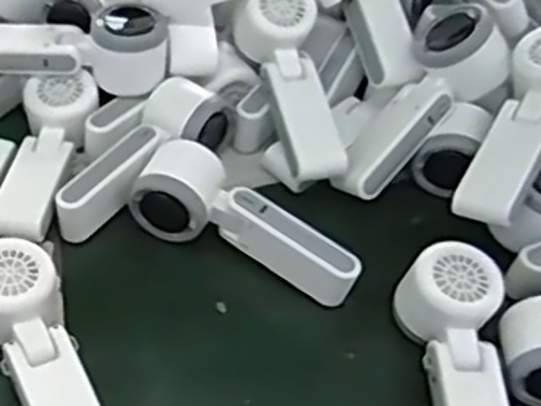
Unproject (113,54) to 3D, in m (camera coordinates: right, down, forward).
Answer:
(-0.122, -0.114, 0.647)

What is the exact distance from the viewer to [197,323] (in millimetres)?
583

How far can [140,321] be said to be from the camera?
57.0 cm

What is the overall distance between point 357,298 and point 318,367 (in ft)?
0.209

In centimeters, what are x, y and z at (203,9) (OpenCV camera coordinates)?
(-5.6, -15.2, 67.4)

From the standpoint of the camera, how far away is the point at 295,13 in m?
0.674

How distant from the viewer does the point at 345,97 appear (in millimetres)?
724

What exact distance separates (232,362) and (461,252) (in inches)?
6.57

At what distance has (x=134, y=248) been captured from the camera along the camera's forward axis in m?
0.613

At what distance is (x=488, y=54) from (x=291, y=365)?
0.283 meters

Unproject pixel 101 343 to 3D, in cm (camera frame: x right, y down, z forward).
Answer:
(-11.2, 9.3, 54.6)

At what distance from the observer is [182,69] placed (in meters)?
0.675

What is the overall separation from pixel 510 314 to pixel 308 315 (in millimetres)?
129

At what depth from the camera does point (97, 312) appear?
563mm

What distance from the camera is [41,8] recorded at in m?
0.663

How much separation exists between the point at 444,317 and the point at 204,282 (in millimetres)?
163

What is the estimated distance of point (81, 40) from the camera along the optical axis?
64.5 cm

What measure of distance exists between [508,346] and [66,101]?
0.355 meters
